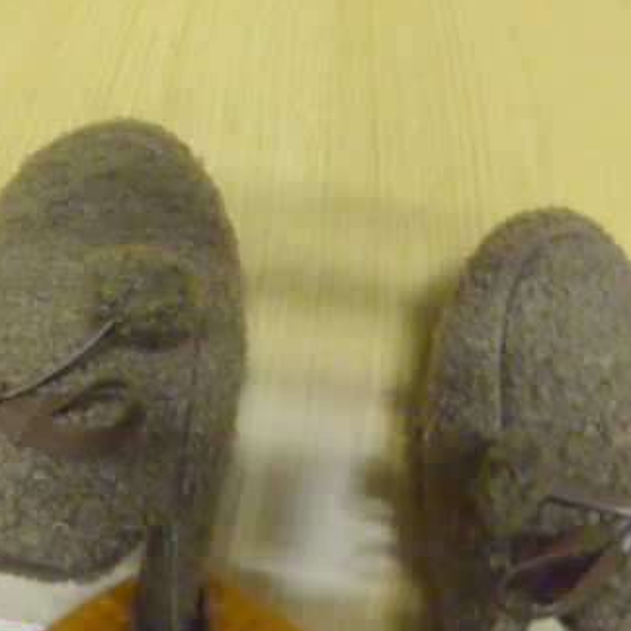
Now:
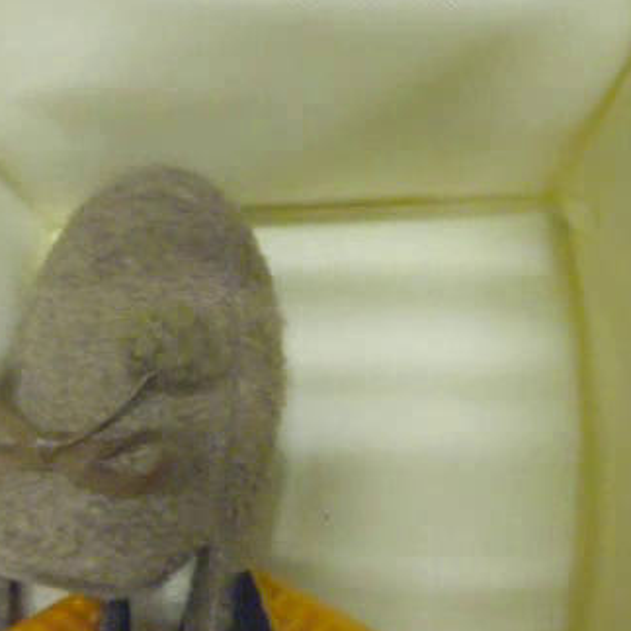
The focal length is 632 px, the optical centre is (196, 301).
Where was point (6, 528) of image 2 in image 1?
moved
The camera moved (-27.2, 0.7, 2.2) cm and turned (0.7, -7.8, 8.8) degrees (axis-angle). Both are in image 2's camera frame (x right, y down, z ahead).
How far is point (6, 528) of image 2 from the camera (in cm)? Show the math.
In image 1: it moved, so can't triangulate
Depth by eye: about 12.8 cm
